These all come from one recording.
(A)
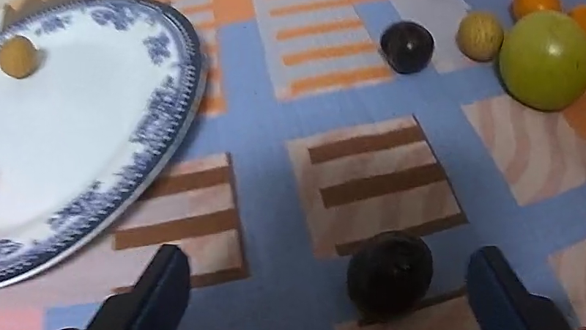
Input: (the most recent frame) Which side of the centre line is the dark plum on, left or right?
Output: right
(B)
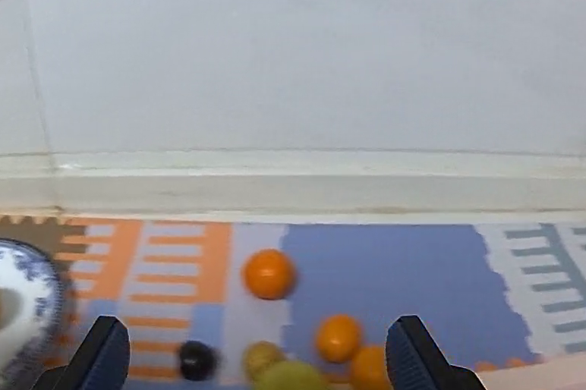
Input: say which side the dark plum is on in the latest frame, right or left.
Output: left
